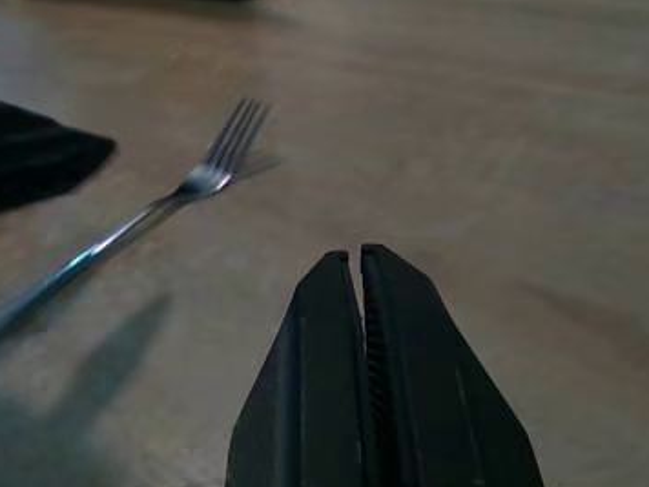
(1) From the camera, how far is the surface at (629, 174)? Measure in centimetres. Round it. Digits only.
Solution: 34
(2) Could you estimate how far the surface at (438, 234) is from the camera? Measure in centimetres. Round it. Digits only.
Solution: 32
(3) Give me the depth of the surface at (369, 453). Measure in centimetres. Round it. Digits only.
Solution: 7
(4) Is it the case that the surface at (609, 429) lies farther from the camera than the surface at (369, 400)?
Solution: Yes.
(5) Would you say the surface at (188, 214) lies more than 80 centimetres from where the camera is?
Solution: No.
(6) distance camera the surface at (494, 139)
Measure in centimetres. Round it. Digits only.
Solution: 37
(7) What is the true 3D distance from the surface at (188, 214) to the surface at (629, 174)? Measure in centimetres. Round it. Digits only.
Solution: 20
